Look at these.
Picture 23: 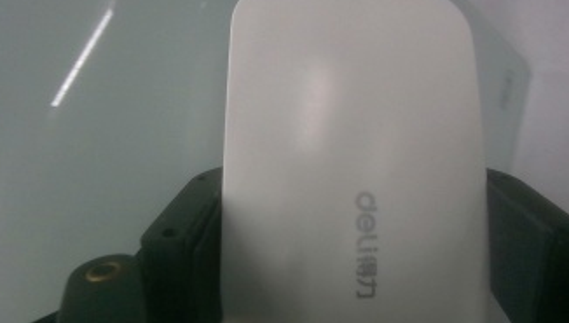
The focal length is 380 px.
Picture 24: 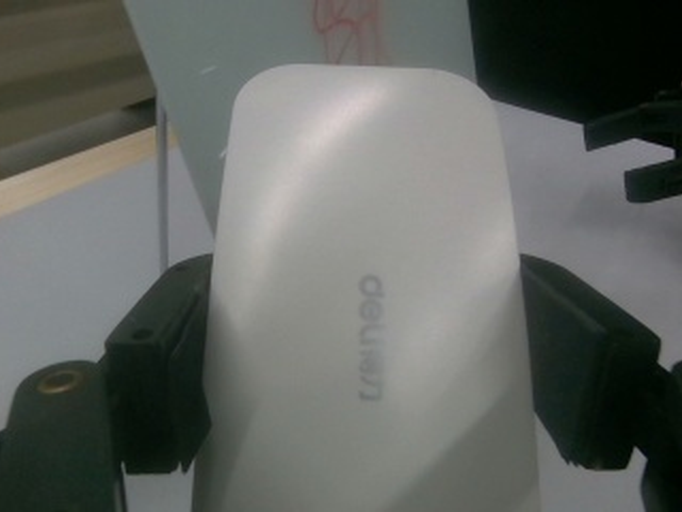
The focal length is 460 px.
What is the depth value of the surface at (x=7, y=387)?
The surface at (x=7, y=387) lies at roughly 24.7cm from the camera.
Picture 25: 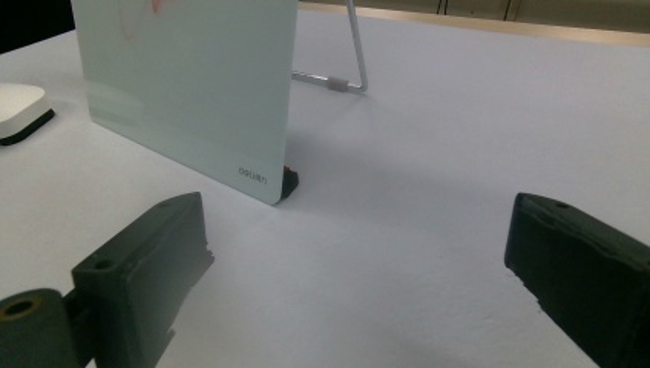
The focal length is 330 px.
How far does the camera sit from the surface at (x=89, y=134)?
In camera coordinates, the surface at (x=89, y=134) has a depth of 26.9cm.
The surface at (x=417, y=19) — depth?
The camera sees the surface at (x=417, y=19) at a depth of 50.3cm.
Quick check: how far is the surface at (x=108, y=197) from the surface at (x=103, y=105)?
A string stretched from the surface at (x=108, y=197) to the surface at (x=103, y=105) would measure 9.8cm.
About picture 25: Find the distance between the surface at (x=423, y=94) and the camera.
The surface at (x=423, y=94) sits 27.7cm from the camera.
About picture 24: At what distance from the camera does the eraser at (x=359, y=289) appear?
From where the picture was taken, the eraser at (x=359, y=289) is about 8.5cm away.
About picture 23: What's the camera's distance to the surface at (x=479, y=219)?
The surface at (x=479, y=219) lies at roughly 8.0cm from the camera.
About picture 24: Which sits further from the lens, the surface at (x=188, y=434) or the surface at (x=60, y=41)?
For the surface at (x=60, y=41) versus the surface at (x=188, y=434), the deeper object is the surface at (x=60, y=41).
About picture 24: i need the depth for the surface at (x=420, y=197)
Measured from the camera, the surface at (x=420, y=197) is 9.1cm away.
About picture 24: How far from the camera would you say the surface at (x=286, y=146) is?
The depth of the surface at (x=286, y=146) is 9.2cm.
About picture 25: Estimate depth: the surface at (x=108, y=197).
Seen from the camera, the surface at (x=108, y=197) lies at a depth of 21.1cm.
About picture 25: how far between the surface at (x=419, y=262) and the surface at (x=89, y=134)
The distance from the surface at (x=419, y=262) to the surface at (x=89, y=134) is 27.3cm.
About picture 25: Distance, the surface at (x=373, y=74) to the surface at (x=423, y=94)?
The vector from the surface at (x=373, y=74) to the surface at (x=423, y=94) has a length of 5.7cm.
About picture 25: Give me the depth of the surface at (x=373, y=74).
The z-distance from the camera to the surface at (x=373, y=74) is 31.0cm.
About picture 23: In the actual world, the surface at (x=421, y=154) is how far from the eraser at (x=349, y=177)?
The surface at (x=421, y=154) and the eraser at (x=349, y=177) sit about 1.7cm from each other.
